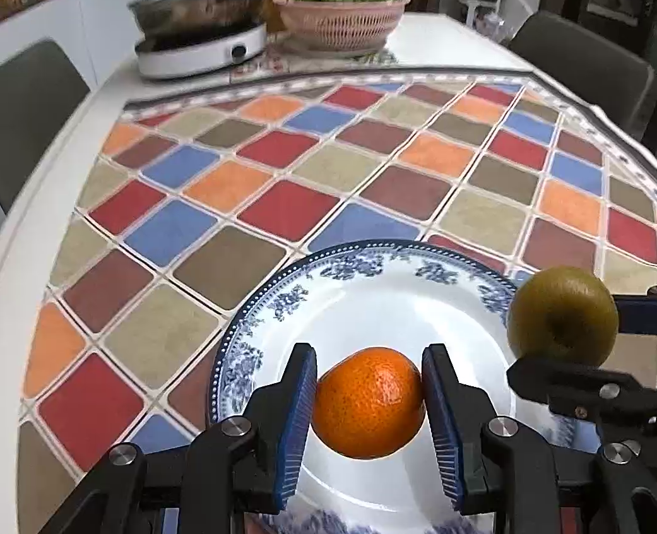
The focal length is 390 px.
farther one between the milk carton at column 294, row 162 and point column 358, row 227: Not in the image.
range to point column 428, row 496: 17.2 cm.
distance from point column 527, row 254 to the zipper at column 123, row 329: Not in view.
blue-and-white plate position in the image: column 392, row 269
